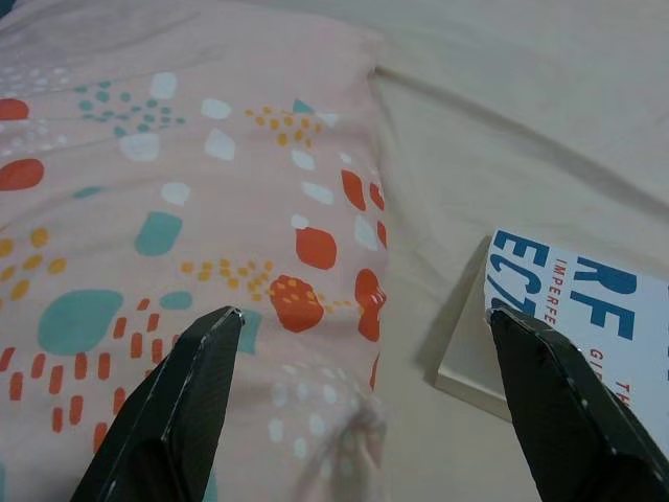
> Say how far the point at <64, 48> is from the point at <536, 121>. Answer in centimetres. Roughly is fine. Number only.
45
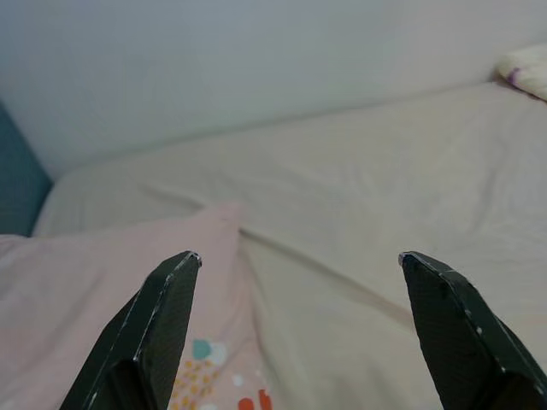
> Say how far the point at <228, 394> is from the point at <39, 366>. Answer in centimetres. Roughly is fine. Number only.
18
